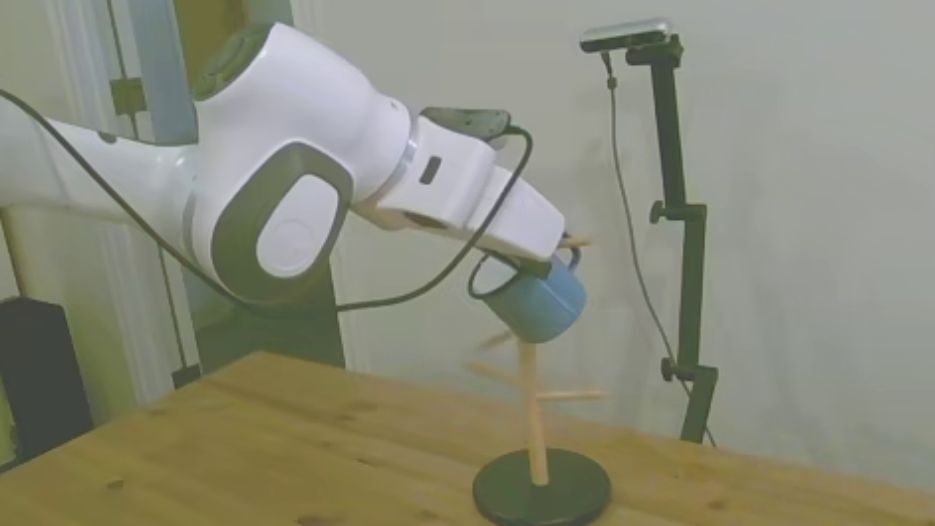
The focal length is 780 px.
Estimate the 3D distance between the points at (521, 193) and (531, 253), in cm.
4.4
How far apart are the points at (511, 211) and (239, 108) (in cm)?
19.5
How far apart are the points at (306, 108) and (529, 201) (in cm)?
16.6
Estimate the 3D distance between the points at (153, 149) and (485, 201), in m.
0.25
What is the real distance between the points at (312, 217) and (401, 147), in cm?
8.6
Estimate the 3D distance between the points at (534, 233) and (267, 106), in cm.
20.4
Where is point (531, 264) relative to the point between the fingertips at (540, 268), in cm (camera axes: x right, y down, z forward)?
-1.4, -0.4, -2.7
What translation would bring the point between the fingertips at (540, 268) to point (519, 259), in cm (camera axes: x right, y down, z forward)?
-2.7, -0.9, -4.1
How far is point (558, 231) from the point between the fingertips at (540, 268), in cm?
14.6
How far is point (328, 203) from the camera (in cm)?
50.4
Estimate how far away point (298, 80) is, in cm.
48.6
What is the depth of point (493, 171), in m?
0.54
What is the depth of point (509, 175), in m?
0.53
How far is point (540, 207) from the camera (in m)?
0.54
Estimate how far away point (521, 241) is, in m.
0.54
